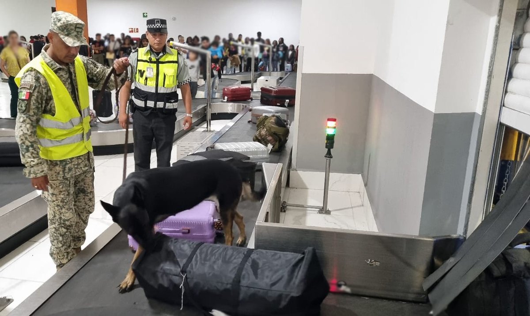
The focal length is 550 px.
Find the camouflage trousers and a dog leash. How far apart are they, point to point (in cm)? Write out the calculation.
Camouflage trousers: at (69, 214), depth ≈ 415.8 cm
Dog leash: at (114, 119), depth ≈ 347.5 cm
Difference in the image plane ≈ 85.6 cm
Depth difference = 415.8 - 347.5 = 68.3 cm
Total distance = sqrt(difference in the image plane^2 + depth difference^2) = sqrt(85.6^2 + 68.3^2) = 109.5 cm
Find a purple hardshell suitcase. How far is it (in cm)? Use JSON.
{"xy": [188, 225], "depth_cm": 357.9}
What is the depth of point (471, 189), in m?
4.02
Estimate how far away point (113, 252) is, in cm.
384.9
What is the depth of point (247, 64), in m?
2.88
